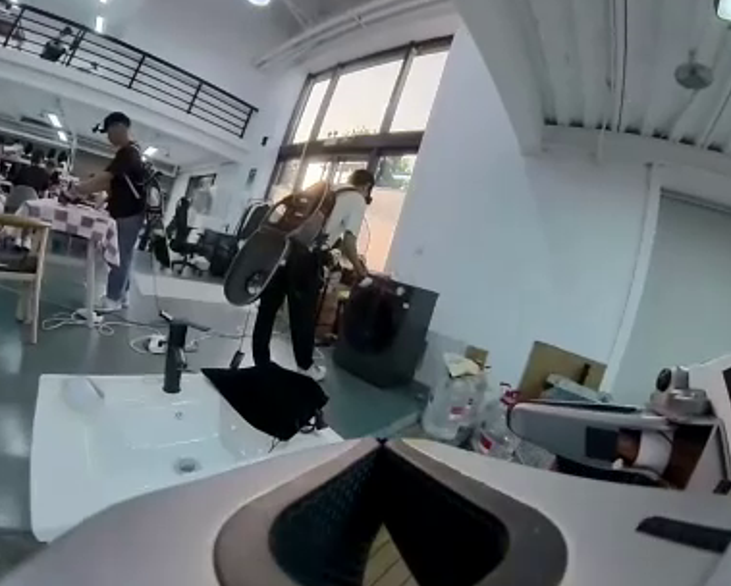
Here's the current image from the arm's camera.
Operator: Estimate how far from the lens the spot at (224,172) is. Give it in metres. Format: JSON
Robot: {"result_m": 6.206}
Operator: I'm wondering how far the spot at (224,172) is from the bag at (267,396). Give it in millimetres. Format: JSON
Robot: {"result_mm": 6992}
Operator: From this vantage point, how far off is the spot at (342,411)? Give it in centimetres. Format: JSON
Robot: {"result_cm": 177.7}
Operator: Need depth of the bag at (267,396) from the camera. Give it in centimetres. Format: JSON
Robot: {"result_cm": 70.9}
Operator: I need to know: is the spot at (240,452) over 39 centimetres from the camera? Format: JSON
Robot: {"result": true}
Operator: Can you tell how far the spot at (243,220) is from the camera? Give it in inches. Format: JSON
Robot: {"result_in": 188.8}
